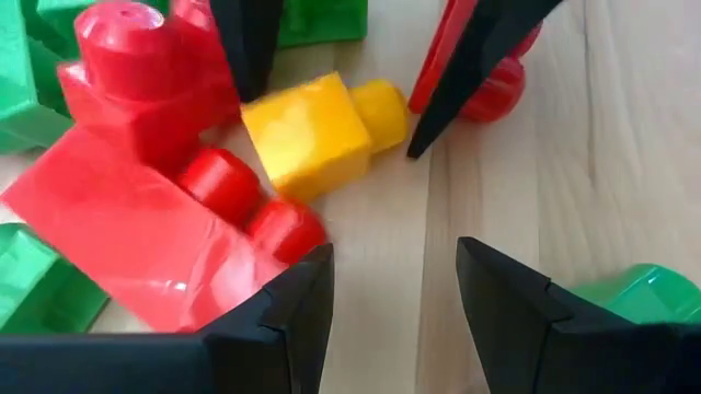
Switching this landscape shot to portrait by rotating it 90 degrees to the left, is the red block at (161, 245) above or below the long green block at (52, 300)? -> above
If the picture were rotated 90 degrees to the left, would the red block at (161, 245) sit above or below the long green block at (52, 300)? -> above
